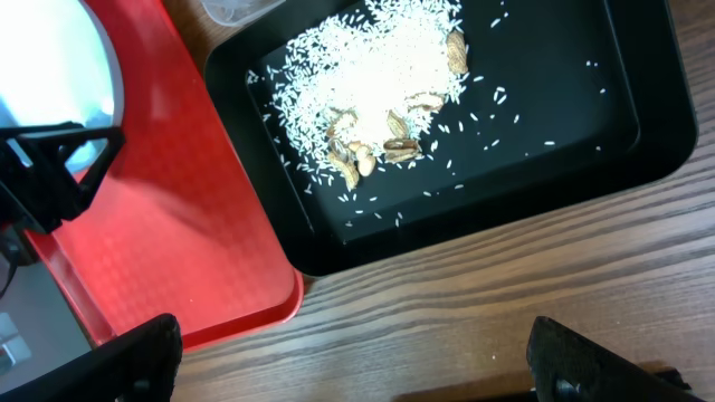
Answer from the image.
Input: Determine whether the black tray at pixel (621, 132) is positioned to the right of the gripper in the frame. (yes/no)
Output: yes
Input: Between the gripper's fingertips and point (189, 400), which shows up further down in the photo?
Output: point (189, 400)
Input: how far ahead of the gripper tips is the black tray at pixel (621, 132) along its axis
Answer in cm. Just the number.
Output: 16.1
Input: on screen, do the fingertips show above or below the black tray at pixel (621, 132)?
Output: below
